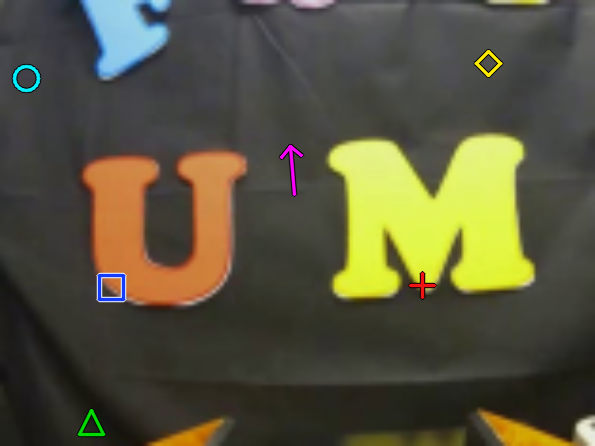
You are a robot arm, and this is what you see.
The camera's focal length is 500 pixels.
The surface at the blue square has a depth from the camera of 34in.
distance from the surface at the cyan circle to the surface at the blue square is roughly 20in
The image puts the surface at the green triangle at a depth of 34in.
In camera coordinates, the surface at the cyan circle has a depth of 34in.
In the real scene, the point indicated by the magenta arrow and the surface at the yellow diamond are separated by 16in, point to point.
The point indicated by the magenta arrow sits 34in from the camera.
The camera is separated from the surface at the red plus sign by 32in.
